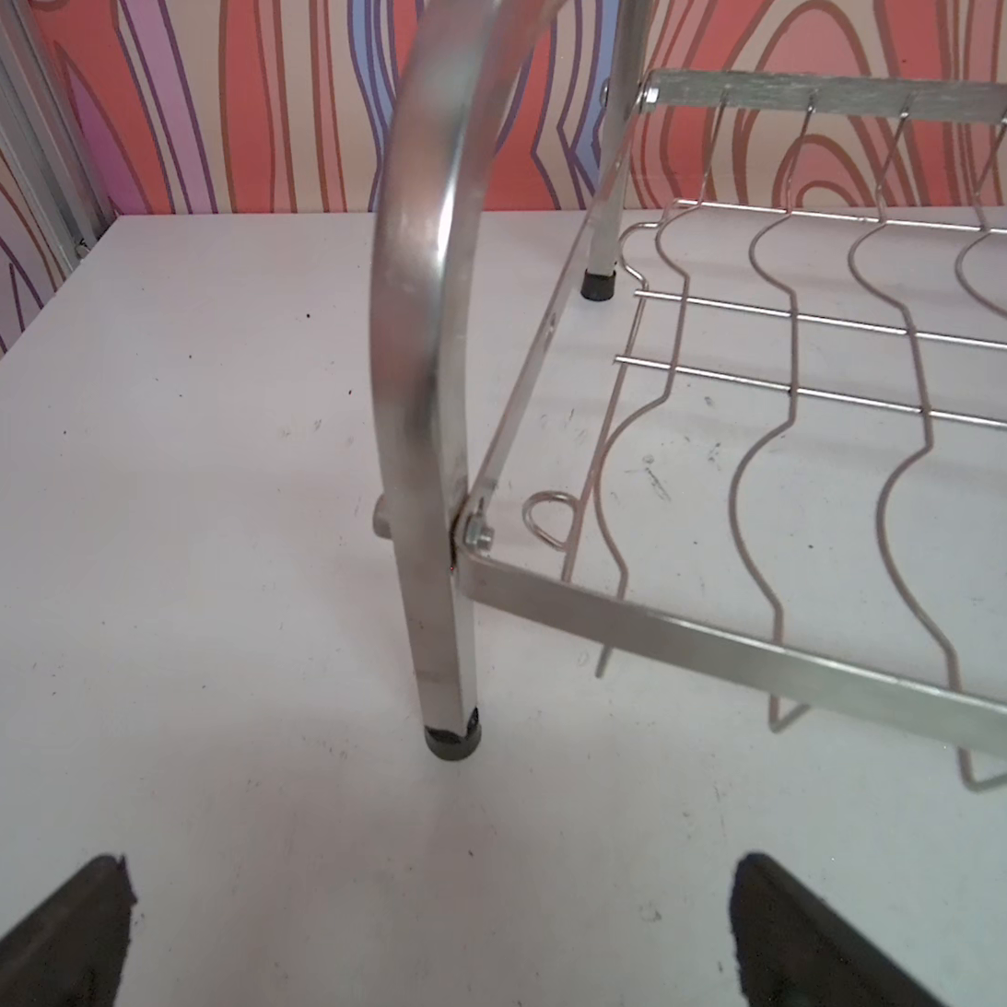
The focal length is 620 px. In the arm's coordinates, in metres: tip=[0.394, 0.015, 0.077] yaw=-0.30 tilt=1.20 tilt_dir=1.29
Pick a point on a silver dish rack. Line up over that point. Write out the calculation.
Silver dish rack: at (832, 512)
Going straight down, the gripper lands at: (436, 985)
Error right in the image ≈ 0.139 m
Error up in the image ≈ 0.124 m
Image right, in the arm's axes = (cos(yaw), sin(yaw)) = (cos(-0.30), sin(-0.30)) = (0.955, -0.296)
Image up, in the arm's axes = (-sin(yaw), cos(yaw)) = (0.296, 0.955)
Move = error right × image right + error up × image up = 0.139 × (0.955, -0.296) + 0.124 × (0.296, 0.955) = (0.169, 0.077) m
Target = tip + move = (0.394, 0.015) + (0.169, 0.077) = (0.563, 0.092) m
Length of the move = √(0.169² + 0.077²) = 0.186 m
Lined up before moving (within 0.02 m)? 0.186 ≥ 0.02, so no
